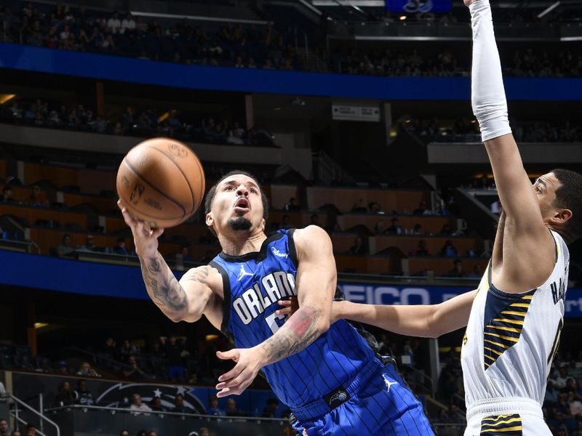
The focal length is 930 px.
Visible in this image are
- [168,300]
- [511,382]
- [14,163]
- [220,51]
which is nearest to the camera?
[511,382]

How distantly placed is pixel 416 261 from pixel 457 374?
5640mm

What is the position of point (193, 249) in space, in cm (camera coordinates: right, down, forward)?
(-255, 83, 2430)

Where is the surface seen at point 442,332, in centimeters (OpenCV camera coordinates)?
(79, 60, 483)

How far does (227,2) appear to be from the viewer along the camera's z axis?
3434 centimetres

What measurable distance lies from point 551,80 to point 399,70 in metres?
5.31

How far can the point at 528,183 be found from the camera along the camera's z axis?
3.54 m

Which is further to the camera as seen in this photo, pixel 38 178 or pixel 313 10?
pixel 313 10

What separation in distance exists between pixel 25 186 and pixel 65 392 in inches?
371

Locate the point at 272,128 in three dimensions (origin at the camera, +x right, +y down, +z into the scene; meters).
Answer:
(-0.70, -3.35, 34.78)

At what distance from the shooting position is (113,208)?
83.6ft

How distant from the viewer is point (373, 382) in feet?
16.5

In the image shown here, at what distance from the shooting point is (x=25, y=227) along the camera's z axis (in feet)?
70.9

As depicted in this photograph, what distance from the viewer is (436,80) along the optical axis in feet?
106

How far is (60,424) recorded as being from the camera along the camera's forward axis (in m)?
15.2

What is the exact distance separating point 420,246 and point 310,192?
4.26 m

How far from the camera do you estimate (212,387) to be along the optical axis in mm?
18859

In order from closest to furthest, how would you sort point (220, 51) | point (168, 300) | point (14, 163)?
point (168, 300) < point (14, 163) < point (220, 51)

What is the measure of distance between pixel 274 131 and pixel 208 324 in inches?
451

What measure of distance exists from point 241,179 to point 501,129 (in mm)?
1889

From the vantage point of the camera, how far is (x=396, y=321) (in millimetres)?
4906

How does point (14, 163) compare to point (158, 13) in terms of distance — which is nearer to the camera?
point (14, 163)

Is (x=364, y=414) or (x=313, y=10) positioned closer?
(x=364, y=414)
